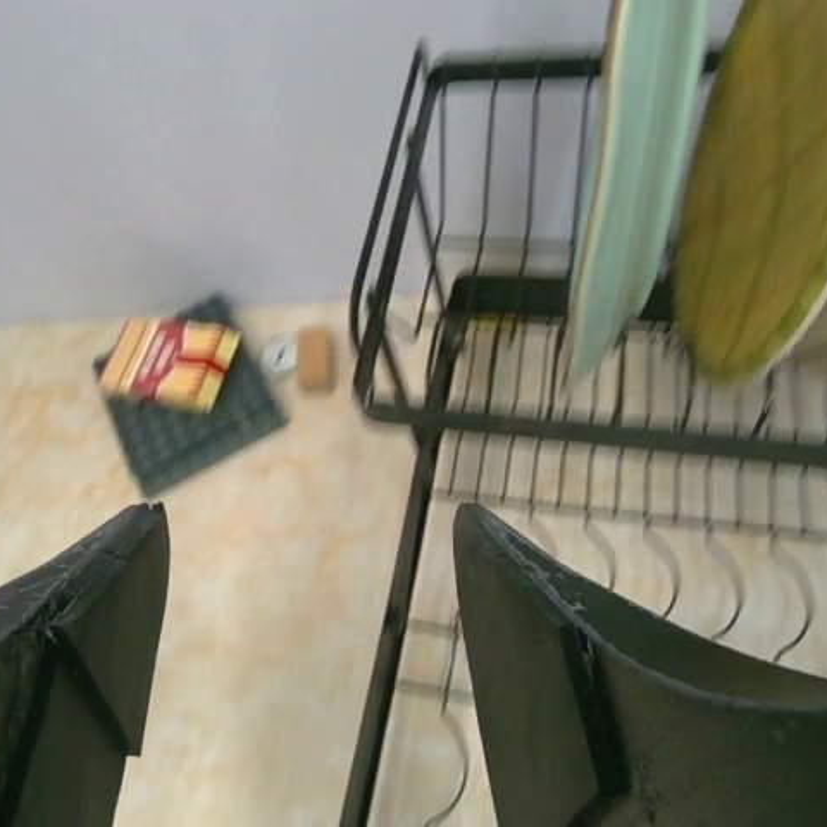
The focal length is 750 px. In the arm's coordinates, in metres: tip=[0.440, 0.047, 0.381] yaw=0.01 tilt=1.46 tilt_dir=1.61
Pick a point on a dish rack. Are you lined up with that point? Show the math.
Dish rack: at (450, 383)
Going straight down, the gripper lands at: (455, 777)
Offset right in the image ~ 0.025 m
Offset up in the image ~ 0.252 m
Image right, in the arm's axes = (cos(yaw), sin(yaw)) = (cos(0.01), sin(0.01)) = (1.000, 0.010)
Image up, in the arm's axes = (-sin(yaw), cos(yaw)) = (-0.010, 1.000)
Move = offset right * image right + offset up * image up = 0.025 * (1.000, 0.010) + 0.252 * (-0.010, 1.000) = (0.022, 0.252) m
Target = tip + move = (0.440, 0.047) + (0.022, 0.252) = (0.462, 0.299) m
Length of the move = sqrt(0.022**2 + 0.252**2) = 0.253 m
Lined up (within 0.02 m)? 0.253 >= 0.02, so no
